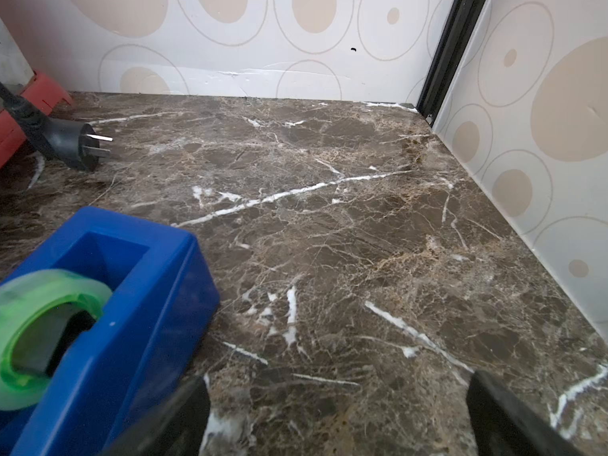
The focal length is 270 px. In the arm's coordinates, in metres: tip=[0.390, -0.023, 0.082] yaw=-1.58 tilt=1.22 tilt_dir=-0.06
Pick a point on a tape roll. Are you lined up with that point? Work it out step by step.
Tape roll: at (42, 283)
Going straight down, the gripper lands at: (321, 428)
Gap right in the image ≈ -0.107 m
Gap up in the image ≈ 0.023 m
Image right, in the arm's axes = (cos(yaw), sin(yaw)) = (cos(-1.58), sin(-1.58)) = (-0.009, -1.000)
Image up, in the arm's axes = (-sin(yaw), cos(yaw)) = (1.000, -0.009)
Move = gap right * image right + gap up * image up = -0.107 * (-0.009, -1.000) + 0.023 * (1.000, -0.009) = (0.024, 0.107) m
Goal = tip + move = (0.390, -0.023) + (0.024, 0.107) = (0.414, 0.084) m
Length of the move = sqrt(0.024^2 + 0.107^2) = 0.110 m
Lined up (within 0.02 m)? 0.110 >= 0.02, so no
